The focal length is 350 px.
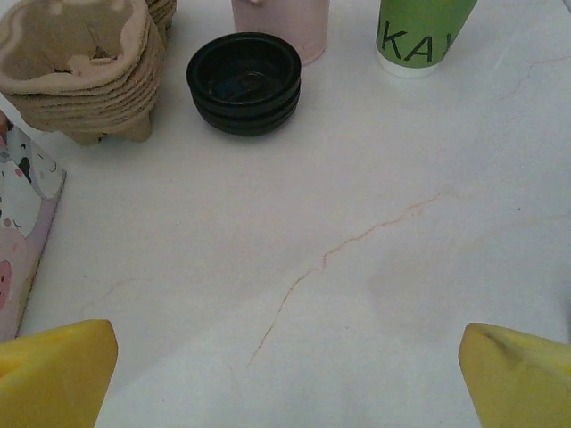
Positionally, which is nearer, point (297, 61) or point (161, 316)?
point (161, 316)

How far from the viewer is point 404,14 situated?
275 millimetres

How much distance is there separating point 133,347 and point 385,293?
6.41 inches

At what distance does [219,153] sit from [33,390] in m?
0.236

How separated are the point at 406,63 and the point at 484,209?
0.481 feet

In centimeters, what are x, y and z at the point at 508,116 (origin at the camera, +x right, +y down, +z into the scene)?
(19.4, -8.5, 30.1)

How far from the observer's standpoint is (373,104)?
31.0 cm

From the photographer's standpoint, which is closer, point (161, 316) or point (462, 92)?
point (161, 316)

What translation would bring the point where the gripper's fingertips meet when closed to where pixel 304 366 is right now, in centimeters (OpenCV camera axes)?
(1.1, 5.7, 11.4)

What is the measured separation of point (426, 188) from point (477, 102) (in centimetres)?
11.2

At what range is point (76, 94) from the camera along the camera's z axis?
0.721ft

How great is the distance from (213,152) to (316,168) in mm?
85

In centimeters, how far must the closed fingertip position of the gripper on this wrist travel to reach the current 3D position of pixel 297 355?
12.8

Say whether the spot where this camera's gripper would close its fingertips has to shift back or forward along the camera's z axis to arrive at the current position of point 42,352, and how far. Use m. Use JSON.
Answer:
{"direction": "back", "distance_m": 0.022}

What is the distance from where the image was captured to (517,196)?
26.2cm

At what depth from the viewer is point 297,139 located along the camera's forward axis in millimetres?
292

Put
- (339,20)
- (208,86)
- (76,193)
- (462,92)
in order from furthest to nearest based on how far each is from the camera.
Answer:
(339,20) → (462,92) → (208,86) → (76,193)

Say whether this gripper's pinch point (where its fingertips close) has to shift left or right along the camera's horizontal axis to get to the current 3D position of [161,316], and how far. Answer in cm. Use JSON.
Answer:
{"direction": "left", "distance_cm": 7.9}

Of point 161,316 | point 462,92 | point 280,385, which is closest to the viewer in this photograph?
point 280,385

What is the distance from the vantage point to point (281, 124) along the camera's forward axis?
0.288 meters

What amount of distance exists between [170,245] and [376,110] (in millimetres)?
205

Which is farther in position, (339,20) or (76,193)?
(339,20)

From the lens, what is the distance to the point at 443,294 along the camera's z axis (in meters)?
0.227

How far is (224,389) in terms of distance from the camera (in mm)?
203

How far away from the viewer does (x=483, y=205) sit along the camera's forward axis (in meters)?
0.258

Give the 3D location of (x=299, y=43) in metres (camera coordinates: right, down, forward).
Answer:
(0.014, -0.153, 0.312)

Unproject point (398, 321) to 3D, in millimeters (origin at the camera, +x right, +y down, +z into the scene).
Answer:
(72, 67, 219)
